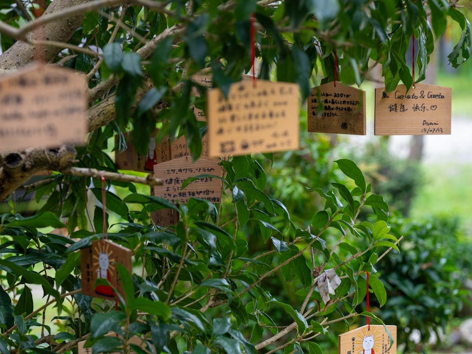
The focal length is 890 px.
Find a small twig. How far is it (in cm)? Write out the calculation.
Pixel: (112, 176)
Edge pixels: (63, 170), (161, 182)
Size in pixels = sqrt((161 - 63)^2 + (182 - 170)^2) = 99 px
Physical size ≈ 13.5 cm
Distance from the camera = focal length * physical size / size in pixels = 890 * 13.5 / 99 = 121.4 cm
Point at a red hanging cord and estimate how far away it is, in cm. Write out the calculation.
Pixel: (253, 46)
Edge pixels: (252, 13), (254, 86)
Size in pixels = sqrt((254 - 252)^2 + (86 - 13)^2) = 73 px
Physical size ≈ 9.2 cm
Distance from the camera = focal length * physical size / size in pixels = 890 * 9.2 / 73 = 112.2 cm
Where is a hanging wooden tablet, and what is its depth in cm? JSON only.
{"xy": [38, 108], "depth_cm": 106.0}
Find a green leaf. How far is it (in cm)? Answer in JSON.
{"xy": [31, 278], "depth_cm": 127.6}
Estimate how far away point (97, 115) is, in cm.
146.4
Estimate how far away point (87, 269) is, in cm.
128.1
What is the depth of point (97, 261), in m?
1.26
